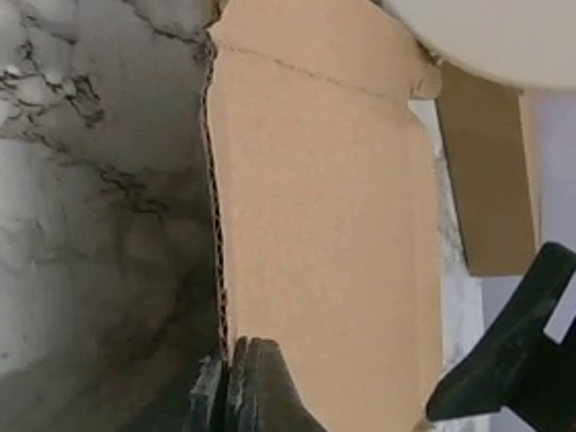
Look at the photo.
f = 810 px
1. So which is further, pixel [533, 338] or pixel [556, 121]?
Out of pixel [533, 338] and pixel [556, 121], the one further from the camera is pixel [556, 121].
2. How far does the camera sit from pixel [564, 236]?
From the lens, pixel [564, 236] is about 83.3 cm away.
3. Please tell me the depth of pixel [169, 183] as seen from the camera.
From the lens, pixel [169, 183] is about 21.1 cm away.
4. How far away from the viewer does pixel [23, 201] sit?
The range from the camera to pixel [23, 201] is 15.5 cm.
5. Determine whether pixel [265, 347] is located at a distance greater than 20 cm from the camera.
No.
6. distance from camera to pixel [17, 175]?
In camera coordinates, pixel [17, 175] has a depth of 15.3 cm.
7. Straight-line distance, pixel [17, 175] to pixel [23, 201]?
distance from pixel [17, 175] to pixel [23, 201] is roughly 0.5 cm
